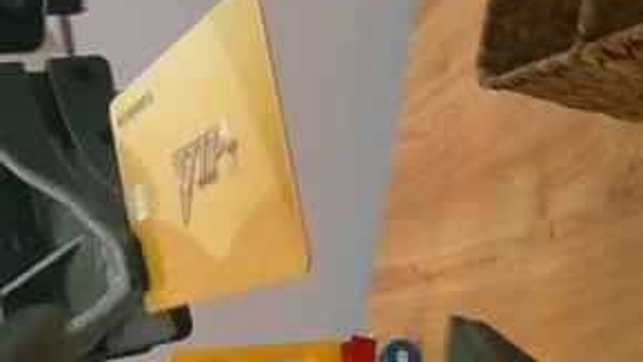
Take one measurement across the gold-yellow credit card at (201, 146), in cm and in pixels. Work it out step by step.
True size ≈ 5.4 cm
Endpoints: (180, 39), (230, 291)
Size in the image = √((230 - 180)² + (291 - 39)²) = 257 px
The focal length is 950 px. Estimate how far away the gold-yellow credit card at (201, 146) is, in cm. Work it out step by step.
Distance from the camera = focal length · true size / size in the image = 950 · 5.4 / 257 = 20.0 cm
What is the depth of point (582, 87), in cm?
39.0
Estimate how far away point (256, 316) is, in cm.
86.6
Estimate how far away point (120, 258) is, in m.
0.233
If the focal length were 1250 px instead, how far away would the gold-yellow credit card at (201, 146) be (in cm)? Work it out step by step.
Distance from the camera = focal length · true size / size in the image = 1250 · 5.4 / 257 = 26.3 cm
